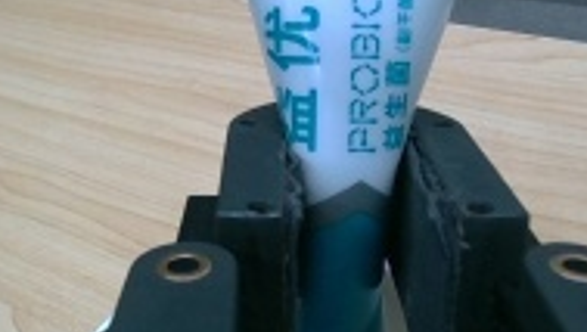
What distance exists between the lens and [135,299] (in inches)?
2.59

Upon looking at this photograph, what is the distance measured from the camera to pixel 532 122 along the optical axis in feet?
0.97

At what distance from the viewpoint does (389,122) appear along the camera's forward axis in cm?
8.7

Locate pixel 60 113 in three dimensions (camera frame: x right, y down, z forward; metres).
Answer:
(-0.120, -0.028, 0.346)

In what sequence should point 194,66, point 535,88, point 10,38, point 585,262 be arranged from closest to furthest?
point 585,262 → point 535,88 → point 194,66 → point 10,38

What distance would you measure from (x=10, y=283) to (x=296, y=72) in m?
0.22

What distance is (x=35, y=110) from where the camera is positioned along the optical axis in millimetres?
352

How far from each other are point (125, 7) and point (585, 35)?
1192 millimetres

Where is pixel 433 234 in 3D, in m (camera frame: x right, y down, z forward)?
(0.016, 0.008, 0.080)

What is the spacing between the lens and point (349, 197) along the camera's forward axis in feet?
0.30

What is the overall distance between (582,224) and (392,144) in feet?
0.63

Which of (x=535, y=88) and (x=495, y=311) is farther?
(x=535, y=88)

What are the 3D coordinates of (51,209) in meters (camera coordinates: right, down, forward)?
(-0.105, 0.019, 0.293)

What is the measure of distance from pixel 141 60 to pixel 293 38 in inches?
12.08

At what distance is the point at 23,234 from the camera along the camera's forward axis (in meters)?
0.28

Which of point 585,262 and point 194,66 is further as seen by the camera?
point 194,66

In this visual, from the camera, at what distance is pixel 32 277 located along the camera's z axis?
0.870 feet

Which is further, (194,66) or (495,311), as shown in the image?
(194,66)

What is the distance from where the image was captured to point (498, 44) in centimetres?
34.0

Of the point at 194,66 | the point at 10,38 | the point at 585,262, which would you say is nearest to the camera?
the point at 585,262

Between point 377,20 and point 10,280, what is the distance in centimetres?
22.9

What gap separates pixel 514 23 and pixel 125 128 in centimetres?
126.5

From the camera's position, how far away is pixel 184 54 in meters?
0.37
